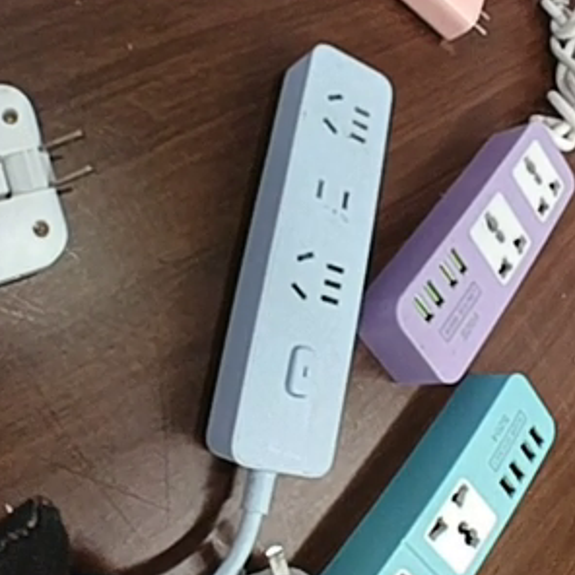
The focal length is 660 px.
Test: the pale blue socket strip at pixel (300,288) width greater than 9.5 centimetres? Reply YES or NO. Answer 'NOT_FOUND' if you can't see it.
NO
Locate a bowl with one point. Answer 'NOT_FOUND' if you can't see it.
NOT_FOUND
